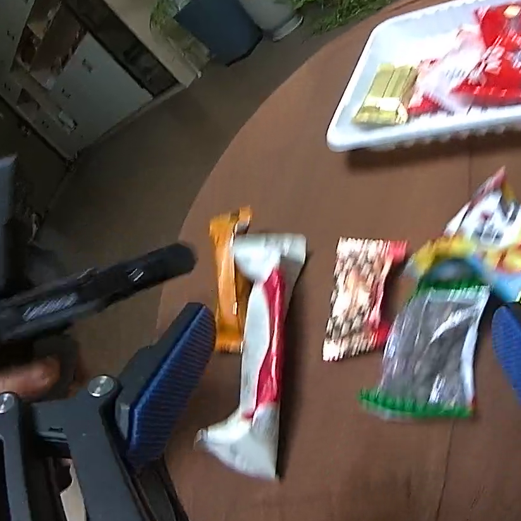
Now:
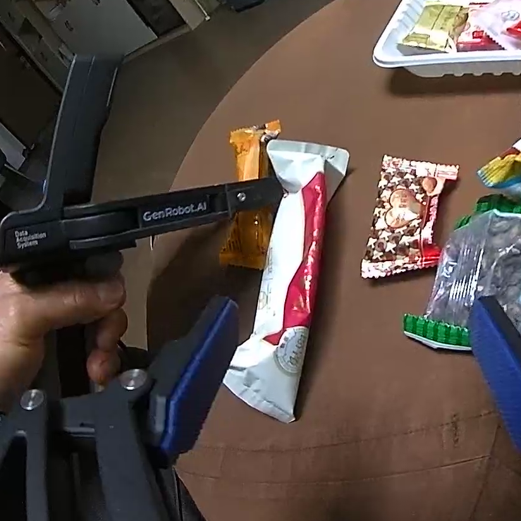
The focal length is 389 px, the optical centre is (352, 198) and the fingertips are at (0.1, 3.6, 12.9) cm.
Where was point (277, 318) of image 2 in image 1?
[252, 397]
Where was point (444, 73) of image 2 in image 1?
[395, 145]
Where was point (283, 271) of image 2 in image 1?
[255, 355]
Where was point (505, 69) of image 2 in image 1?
[451, 134]
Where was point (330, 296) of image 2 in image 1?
[298, 374]
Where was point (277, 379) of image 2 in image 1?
[258, 447]
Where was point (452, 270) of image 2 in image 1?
[395, 351]
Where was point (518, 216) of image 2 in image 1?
[450, 297]
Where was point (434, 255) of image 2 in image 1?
[383, 335]
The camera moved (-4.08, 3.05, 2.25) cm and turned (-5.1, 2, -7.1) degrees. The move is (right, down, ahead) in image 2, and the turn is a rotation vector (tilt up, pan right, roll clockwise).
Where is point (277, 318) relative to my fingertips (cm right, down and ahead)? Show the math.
Match in image 1: (252, 397)
Lens distortion: too large to triangulate
Depth by eye ~ 19.5 cm
Right of the camera ~ -4.0 cm
Down from the camera ~ 6.3 cm
Offset = (right, down, depth) - fingertips = (-4.0, 6.3, 19.5) - (0.1, 3.6, 12.9) = (-4.1, 2.7, 6.6) cm
If I closed now, would that point be between the fingertips? no
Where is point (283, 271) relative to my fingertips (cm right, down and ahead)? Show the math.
Match in image 1: (255, 355)
Lens distortion: too large to triangulate
Depth by eye ~ 21.9 cm
Right of the camera = (x - centre x) * depth / focal length = (283 - 352) * 21.9 / 389 = -3.9 cm
Down from the camera = (y - centre y) * depth / focal length = (271 - 198) * 21.9 / 389 = 4.1 cm
Offset = (right, down, depth) - fingertips = (-3.9, 4.1, 21.9) - (0.1, 3.6, 12.9) = (-4.0, 0.5, 9.0) cm
If I closed now, would that point be between the fingertips? no
